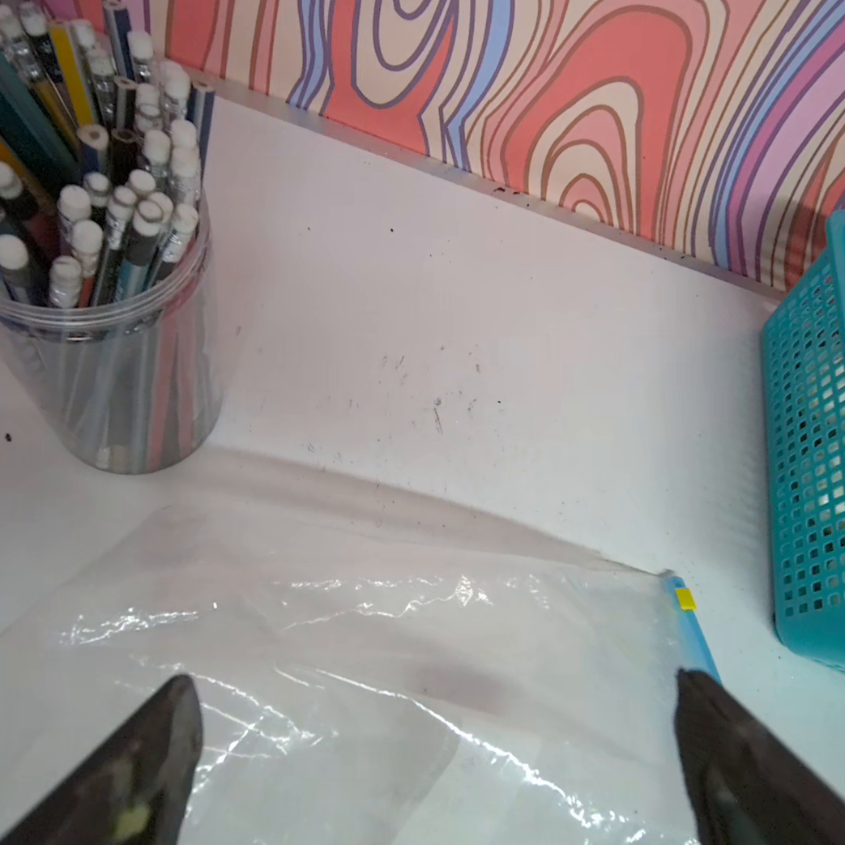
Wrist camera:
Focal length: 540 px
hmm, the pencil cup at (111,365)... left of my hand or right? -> That's left.
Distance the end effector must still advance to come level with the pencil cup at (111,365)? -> About 0.126 metres, forward only.
